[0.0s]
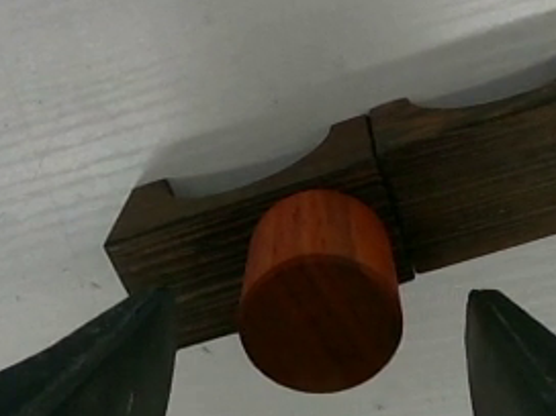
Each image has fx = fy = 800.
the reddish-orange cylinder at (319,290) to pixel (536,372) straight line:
0.051 m
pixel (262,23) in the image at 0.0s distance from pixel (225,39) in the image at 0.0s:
0.009 m
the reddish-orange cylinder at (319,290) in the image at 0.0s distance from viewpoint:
0.140 m
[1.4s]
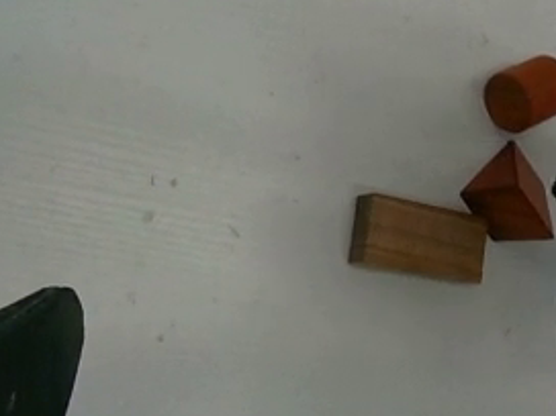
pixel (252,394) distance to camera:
0.314 m
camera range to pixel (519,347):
0.370 m
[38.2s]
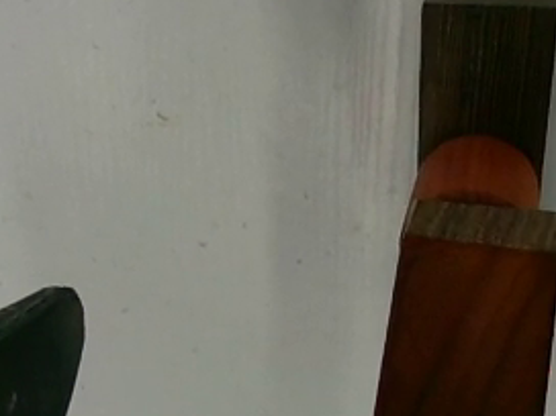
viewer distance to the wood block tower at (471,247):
0.147 m
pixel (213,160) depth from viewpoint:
0.247 m
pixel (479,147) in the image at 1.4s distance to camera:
0.371 m
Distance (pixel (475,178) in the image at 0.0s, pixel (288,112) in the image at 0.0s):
0.050 m
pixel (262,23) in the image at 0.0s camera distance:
0.181 m
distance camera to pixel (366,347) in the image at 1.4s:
0.336 m
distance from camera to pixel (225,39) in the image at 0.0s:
0.183 m
